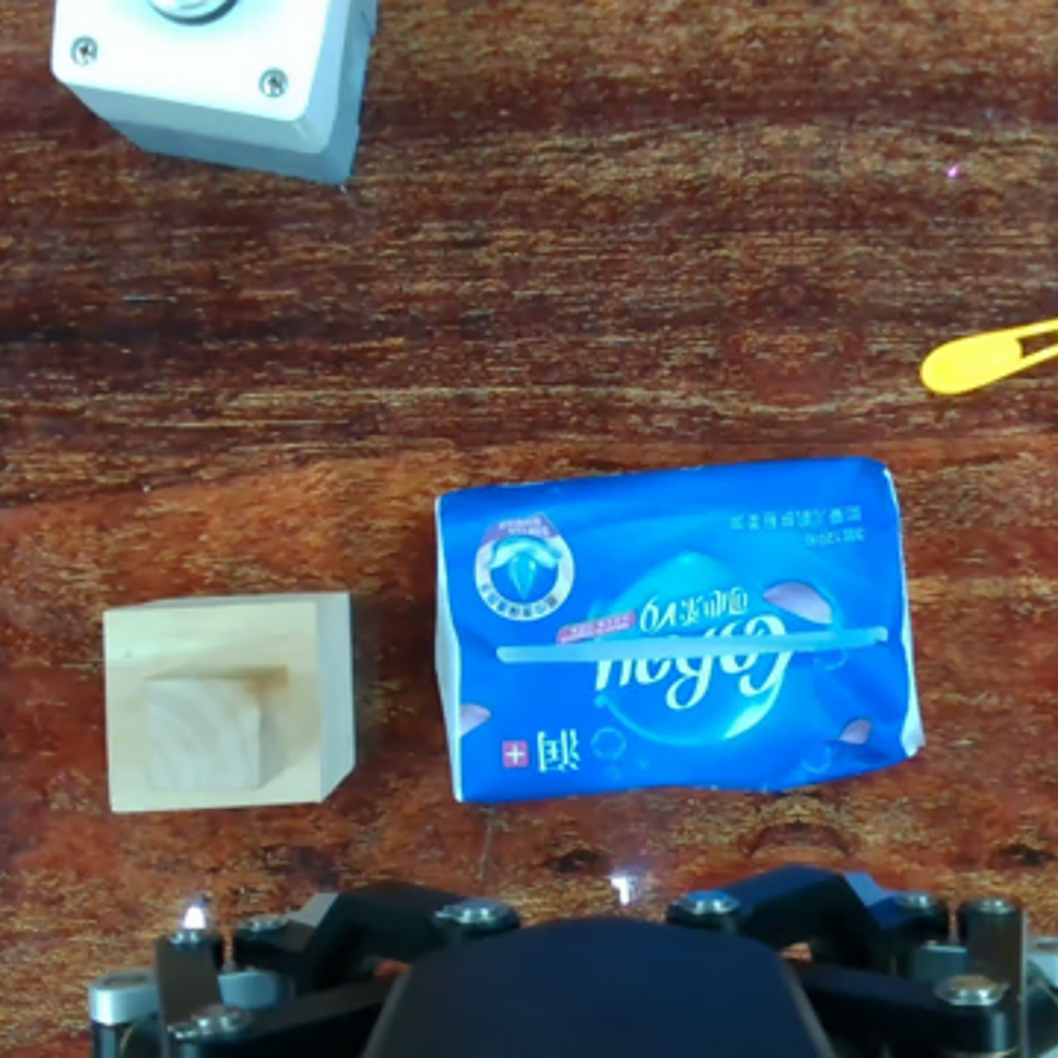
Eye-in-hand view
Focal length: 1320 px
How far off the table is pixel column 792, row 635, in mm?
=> 50
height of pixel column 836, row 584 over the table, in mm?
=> 45
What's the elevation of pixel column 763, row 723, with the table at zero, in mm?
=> 50
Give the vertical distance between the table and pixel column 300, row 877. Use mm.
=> 0
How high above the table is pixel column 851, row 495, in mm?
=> 36
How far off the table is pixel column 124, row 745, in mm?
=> 62
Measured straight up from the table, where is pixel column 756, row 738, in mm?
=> 48
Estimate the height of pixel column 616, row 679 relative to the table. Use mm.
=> 53
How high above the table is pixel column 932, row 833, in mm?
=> 0
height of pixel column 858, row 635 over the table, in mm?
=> 49
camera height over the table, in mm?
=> 446
